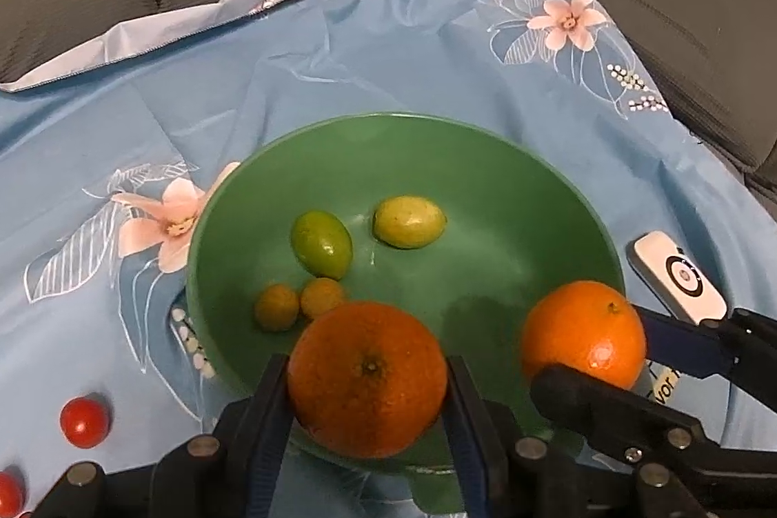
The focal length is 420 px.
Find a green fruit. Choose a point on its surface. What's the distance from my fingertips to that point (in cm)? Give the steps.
Where the fingertips would meet: pixel (372, 370), depth ≈ 13.1 cm
Green fruit: pixel (320, 237), depth ≈ 25.0 cm
Ahead = object depth - fingertip depth = 25.0 - 13.1 = 11.9 cm
Right of the fingertips ≈ -3.1 cm
Down from the fingertips ≈ -4.8 cm
Straight-line distance = sqrt(ahead^2 + right^2 + down^2) = sqrt(11.9^2 + (-3.1)^2 + (-4.8)^2) = 13.2 cm
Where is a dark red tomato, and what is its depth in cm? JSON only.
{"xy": [86, 421], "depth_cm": 17.6}
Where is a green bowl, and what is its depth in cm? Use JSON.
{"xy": [522, 234], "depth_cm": 25.8}
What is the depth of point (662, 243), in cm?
29.2
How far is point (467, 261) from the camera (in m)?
0.276
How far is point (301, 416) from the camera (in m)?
0.098
